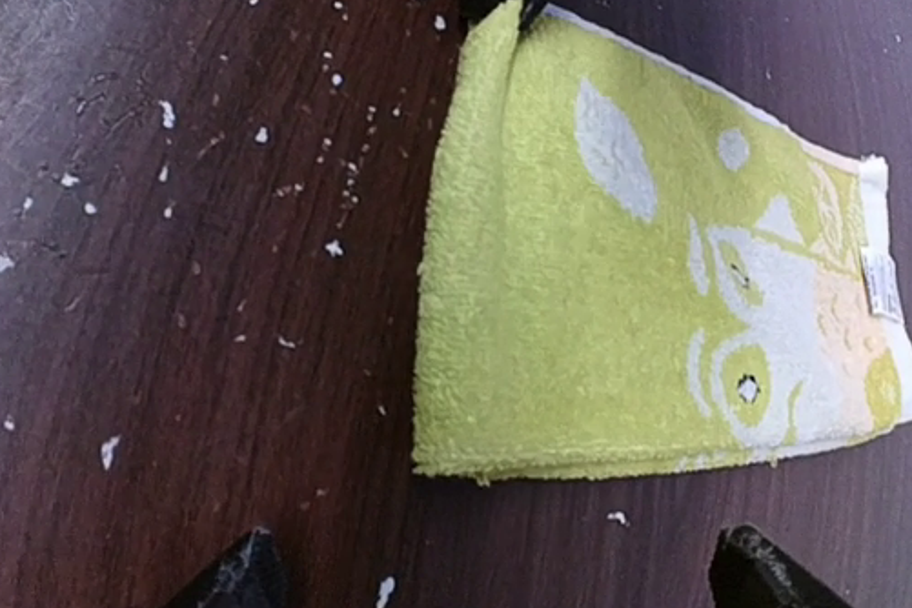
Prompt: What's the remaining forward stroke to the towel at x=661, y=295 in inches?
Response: 3.4 inches.

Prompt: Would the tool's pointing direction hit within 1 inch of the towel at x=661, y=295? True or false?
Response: False.

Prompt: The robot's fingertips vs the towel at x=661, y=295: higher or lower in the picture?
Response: Lower.

